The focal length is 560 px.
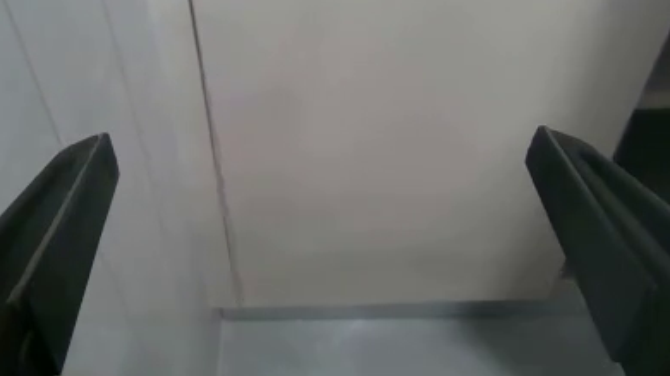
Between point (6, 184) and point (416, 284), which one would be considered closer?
point (6, 184)

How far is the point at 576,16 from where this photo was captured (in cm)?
50.8

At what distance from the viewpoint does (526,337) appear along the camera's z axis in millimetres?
860

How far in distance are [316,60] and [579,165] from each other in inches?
16.81

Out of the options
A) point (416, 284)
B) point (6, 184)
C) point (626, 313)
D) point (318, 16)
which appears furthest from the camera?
point (416, 284)

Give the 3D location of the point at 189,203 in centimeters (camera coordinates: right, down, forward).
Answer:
(-16.7, 1.8, 62.9)

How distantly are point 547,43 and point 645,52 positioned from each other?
9.4 cm

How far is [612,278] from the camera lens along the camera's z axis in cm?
10.0

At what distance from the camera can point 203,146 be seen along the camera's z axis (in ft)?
1.915

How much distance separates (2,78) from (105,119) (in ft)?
0.396

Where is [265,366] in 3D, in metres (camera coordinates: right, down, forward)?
(-0.101, 0.256, 0.800)

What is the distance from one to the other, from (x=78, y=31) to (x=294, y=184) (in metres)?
0.350

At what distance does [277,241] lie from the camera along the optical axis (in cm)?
70.5

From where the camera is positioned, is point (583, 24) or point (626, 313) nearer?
point (626, 313)

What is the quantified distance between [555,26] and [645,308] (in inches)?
18.72

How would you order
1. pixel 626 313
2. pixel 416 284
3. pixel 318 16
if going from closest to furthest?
pixel 626 313 → pixel 318 16 → pixel 416 284

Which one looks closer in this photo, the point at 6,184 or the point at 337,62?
the point at 6,184

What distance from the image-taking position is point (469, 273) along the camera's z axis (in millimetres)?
775

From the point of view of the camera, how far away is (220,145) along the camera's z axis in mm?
587

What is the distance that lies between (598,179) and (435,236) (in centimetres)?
61.4

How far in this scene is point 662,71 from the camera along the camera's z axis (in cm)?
55.1

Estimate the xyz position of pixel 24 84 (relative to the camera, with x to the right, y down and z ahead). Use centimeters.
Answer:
(-14.9, -4.9, 25.4)

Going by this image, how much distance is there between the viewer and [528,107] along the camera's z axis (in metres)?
0.578
